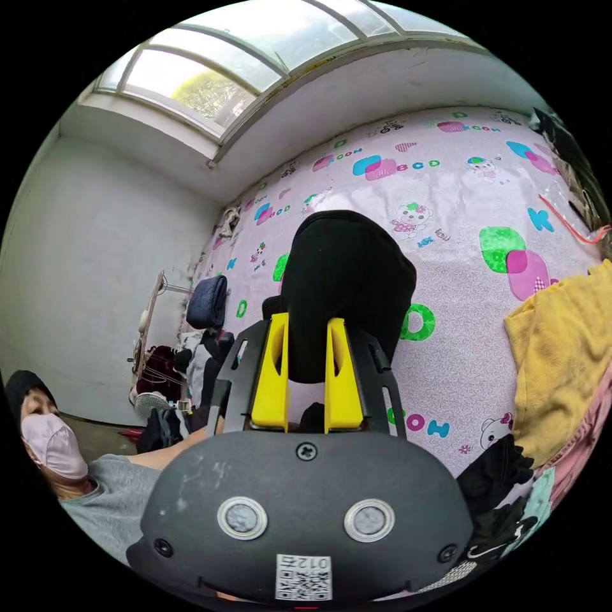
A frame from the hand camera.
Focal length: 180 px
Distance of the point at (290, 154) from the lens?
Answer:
Maybe 2.235 m.
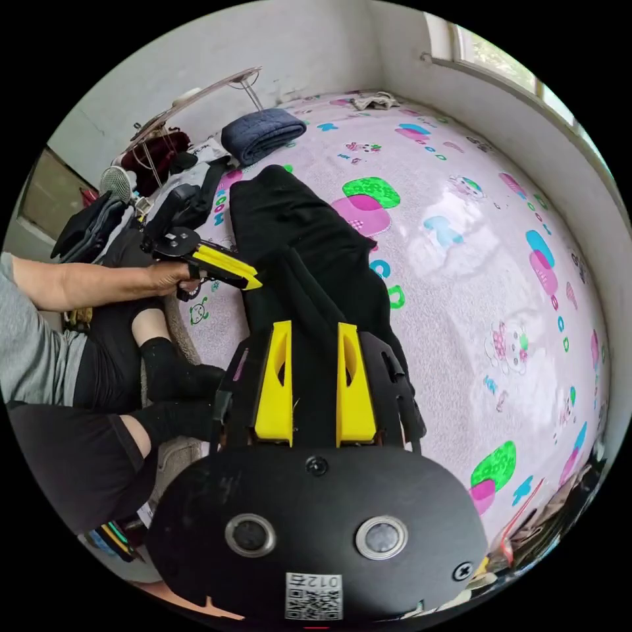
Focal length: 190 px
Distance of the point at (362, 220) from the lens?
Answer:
Maybe 0.801 m.
